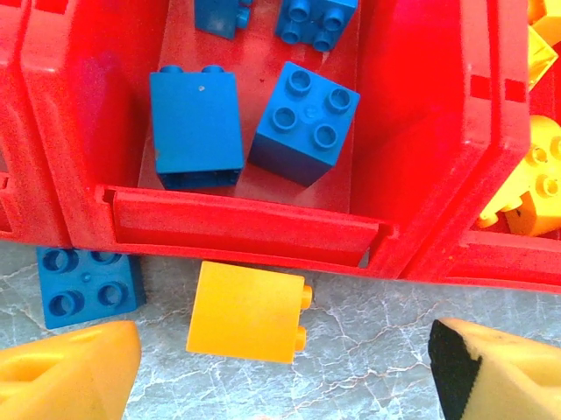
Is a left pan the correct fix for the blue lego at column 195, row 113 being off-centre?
Yes
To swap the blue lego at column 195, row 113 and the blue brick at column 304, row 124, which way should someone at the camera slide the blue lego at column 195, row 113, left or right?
Right
